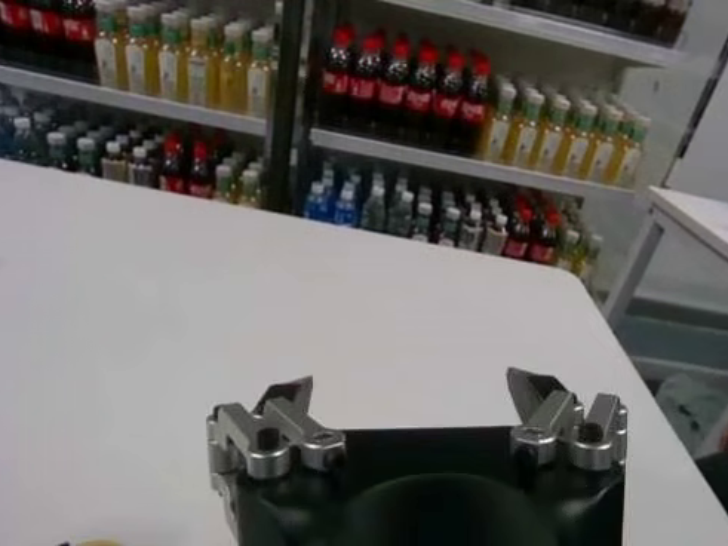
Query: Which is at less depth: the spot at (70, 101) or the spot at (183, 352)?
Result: The spot at (183, 352) is the nearer one.
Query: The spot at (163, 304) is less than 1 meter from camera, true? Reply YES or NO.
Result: YES
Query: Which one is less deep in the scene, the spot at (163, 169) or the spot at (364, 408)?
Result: It's the spot at (364, 408).
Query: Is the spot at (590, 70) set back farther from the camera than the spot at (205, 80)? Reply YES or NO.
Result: YES
